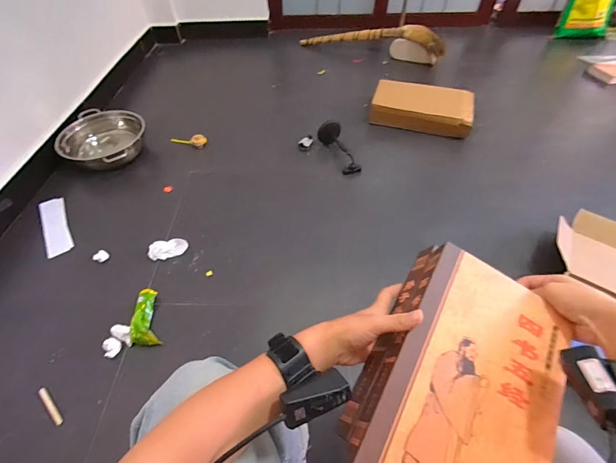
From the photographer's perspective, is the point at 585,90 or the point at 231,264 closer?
the point at 231,264

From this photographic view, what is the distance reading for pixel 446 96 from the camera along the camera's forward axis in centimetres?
147.5

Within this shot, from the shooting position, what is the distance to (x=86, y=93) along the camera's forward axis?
158.7cm

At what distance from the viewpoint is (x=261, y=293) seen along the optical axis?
42.02 inches

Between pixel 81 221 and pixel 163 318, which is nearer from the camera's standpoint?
pixel 163 318

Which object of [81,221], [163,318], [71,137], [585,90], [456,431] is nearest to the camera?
[456,431]

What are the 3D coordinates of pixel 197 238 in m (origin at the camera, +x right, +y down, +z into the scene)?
(-0.390, 0.024, 1.131)

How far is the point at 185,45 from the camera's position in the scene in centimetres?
211.8

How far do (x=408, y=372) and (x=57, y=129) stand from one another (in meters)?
1.652

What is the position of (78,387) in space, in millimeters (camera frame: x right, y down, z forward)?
(-582, 392, 825)

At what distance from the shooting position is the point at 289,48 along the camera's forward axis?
2152mm

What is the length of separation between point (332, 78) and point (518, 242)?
1.453m

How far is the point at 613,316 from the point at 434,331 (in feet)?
0.588

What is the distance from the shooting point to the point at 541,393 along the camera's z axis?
1.207 ft

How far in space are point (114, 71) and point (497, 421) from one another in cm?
226.6

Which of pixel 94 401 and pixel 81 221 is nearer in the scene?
pixel 94 401

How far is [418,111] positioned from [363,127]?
0.255 meters

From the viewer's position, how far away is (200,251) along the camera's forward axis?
107.5 cm

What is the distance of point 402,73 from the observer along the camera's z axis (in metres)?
2.029

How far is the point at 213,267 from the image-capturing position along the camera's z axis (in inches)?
41.32

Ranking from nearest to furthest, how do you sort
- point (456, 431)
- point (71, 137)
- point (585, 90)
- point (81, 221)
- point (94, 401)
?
point (456, 431)
point (94, 401)
point (81, 221)
point (71, 137)
point (585, 90)

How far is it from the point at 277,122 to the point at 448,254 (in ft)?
5.209

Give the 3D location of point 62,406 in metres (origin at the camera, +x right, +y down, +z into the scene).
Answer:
(-0.606, 0.429, 0.806)
